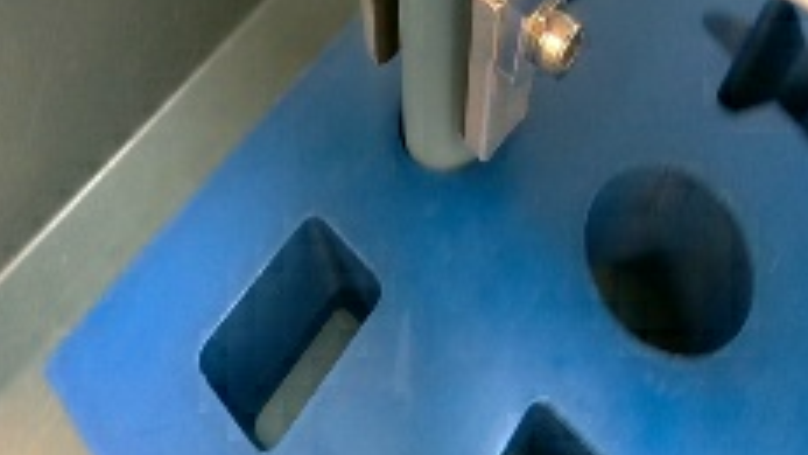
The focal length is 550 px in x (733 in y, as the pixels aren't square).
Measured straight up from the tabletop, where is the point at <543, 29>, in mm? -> 93 mm.
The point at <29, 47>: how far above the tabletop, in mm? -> 44 mm.
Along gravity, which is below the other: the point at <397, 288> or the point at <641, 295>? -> The point at <641, 295>.
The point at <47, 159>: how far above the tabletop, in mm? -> 16 mm.
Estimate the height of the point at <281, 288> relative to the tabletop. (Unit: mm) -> 37 mm.
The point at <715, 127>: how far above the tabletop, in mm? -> 44 mm.
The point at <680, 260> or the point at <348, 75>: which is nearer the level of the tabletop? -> The point at <680, 260>.
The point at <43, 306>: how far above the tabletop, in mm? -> 0 mm.
